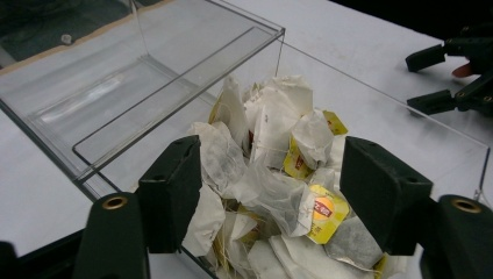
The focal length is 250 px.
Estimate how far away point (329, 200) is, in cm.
15.7
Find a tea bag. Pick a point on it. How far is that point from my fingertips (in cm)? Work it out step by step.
Where the fingertips would meet: at (269, 154), depth ~ 11.2 cm
Tea bag: at (312, 134), depth ~ 15.6 cm
Ahead = object depth - fingertip depth = 15.6 - 11.2 = 4.4 cm
Right of the fingertips ~ 3.1 cm
Down from the fingertips ~ -1.0 cm
Distance = sqrt(ahead**2 + right**2 + down**2) = sqrt(4.4**2 + 3.1**2 + (-1.0)**2) = 5.5 cm
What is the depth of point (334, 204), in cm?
15.5
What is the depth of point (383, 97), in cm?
15.8
